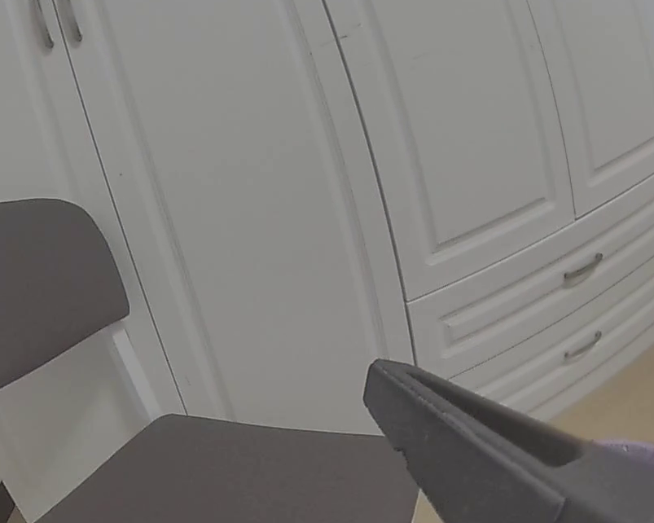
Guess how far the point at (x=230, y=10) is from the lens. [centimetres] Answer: Around 53.5 centimetres.
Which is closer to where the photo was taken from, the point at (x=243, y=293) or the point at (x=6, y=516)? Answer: The point at (x=243, y=293).
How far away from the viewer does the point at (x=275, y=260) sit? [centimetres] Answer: Around 65.8 centimetres.
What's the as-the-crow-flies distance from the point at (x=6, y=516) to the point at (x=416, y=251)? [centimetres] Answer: Around 113.9 centimetres.
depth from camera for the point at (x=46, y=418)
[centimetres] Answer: Around 61.2 centimetres.
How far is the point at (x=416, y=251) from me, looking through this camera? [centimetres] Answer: Around 73.1 centimetres.
